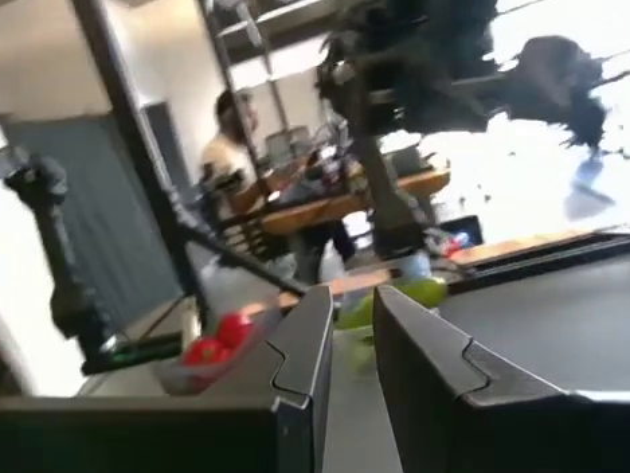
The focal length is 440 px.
Operator: From the camera's point of view, is the spot at pixel <140, 67> or the spot at pixel <226, 411> farther away?
Robot: The farther one is the spot at pixel <140, 67>.
Operator: As seen in the photo, which lies farther from the camera: the spot at pixel <94, 183> or the spot at pixel <191, 174>?
Robot: It would be the spot at pixel <191, 174>.
Operator: How far does the spot at pixel <281, 196> lie from the point of view of this shot, in metres?
Robot: Around 2.54 m.
Operator: What's the depth of the spot at pixel <30, 66> in this frame, in metres?
Robot: That's 2.89 m.
Operator: Along the viewing direction, how far away is the spot at pixel <97, 165>, in metres?
Robot: It's about 2.81 m away.
Operator: Based on this photo, what's the distance between the spot at pixel <30, 66> and the spot at pixel <97, 165>, in metres?
Robot: Close to 0.83 m.
Operator: What's the straight distance from the spot at pixel <140, 67> over to the spot at pixel <94, 183>, in metres?
Robot: Roughly 1.05 m in a straight line.
